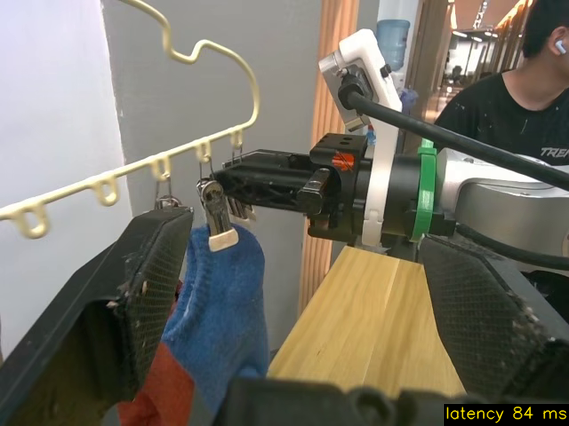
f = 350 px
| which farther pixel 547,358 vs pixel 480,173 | pixel 480,173 |
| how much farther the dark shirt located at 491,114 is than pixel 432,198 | 71 centimeters |
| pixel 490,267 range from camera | 8 centimeters |
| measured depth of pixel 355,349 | 43 centimeters |
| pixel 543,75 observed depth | 84 centimeters |
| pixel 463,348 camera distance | 8 centimeters |
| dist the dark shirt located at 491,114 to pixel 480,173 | 87 centimeters |
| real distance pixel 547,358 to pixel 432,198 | 13 centimeters |
